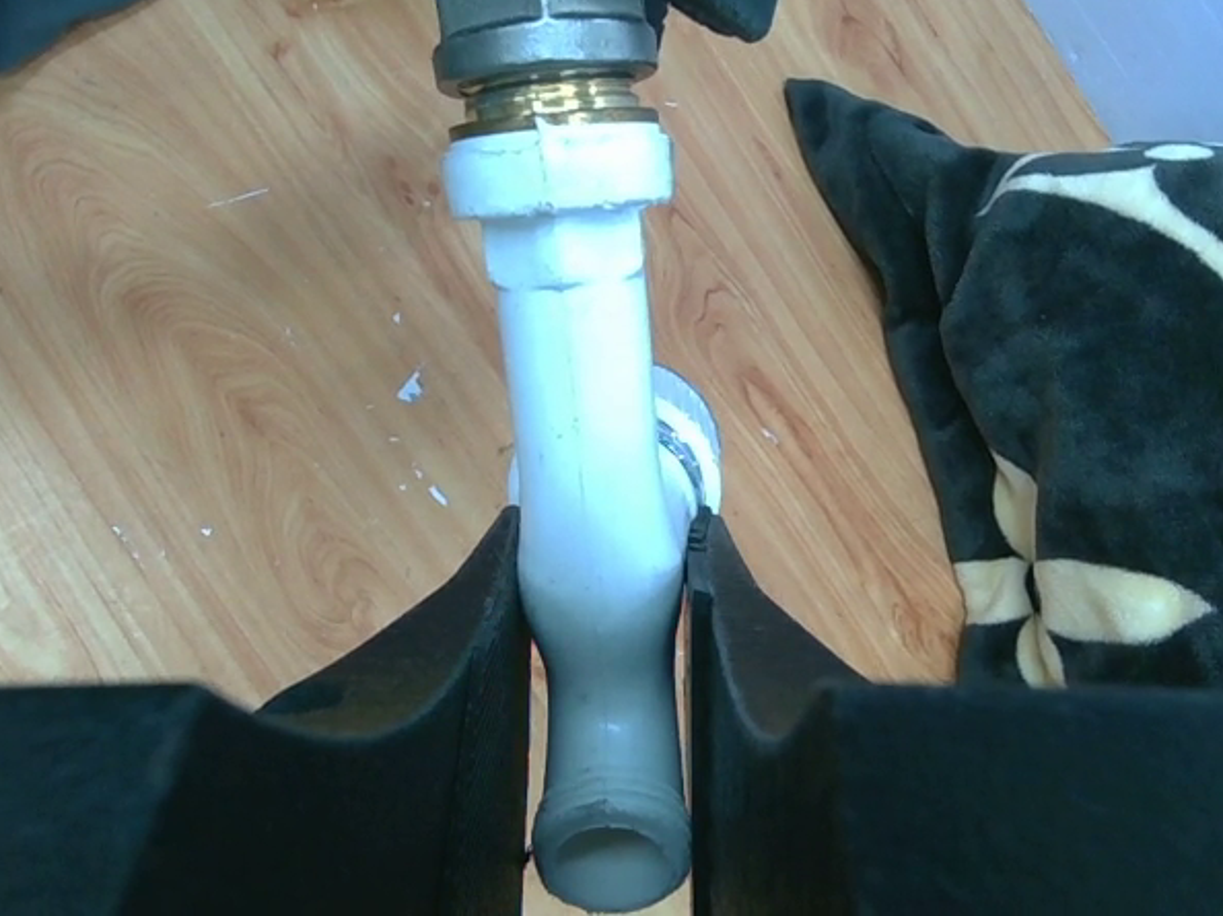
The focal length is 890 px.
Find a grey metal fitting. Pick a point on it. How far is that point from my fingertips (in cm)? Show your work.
Where the fingertips would meet: pixel (619, 533), depth ~ 14.9 cm
Grey metal fitting: pixel (538, 5), depth ~ 8.9 cm
Forward = object depth - fingertip depth = 8.9 - 14.9 = -6.0 cm
Right of the fingertips ~ -0.6 cm
Down from the fingertips ~ -6.1 cm
Total distance = sqrt(forward**2 + right**2 + down**2) = sqrt((-6.0)**2 + (-0.6)**2 + (-6.1)**2) = 8.6 cm
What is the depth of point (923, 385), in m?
0.427
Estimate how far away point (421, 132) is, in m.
0.362
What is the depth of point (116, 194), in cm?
30.6
